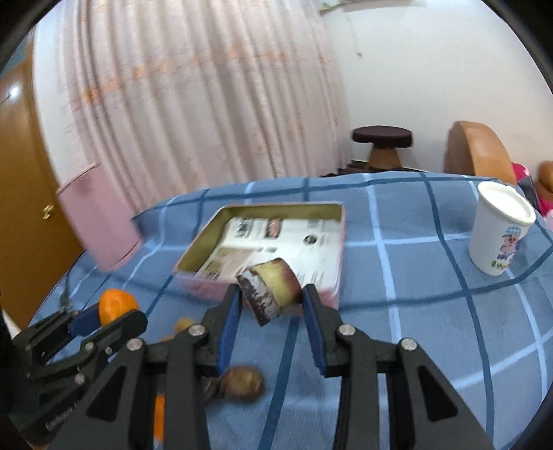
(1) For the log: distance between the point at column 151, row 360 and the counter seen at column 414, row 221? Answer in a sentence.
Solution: My estimate is 341 mm.
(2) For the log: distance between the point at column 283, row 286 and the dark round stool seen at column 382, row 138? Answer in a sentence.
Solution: My estimate is 1941 mm.
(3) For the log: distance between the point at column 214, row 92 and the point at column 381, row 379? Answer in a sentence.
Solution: My estimate is 1430 mm.
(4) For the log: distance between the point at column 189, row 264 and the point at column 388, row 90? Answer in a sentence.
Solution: My estimate is 2495 mm.
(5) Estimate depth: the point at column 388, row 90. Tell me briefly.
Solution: 1599 mm.
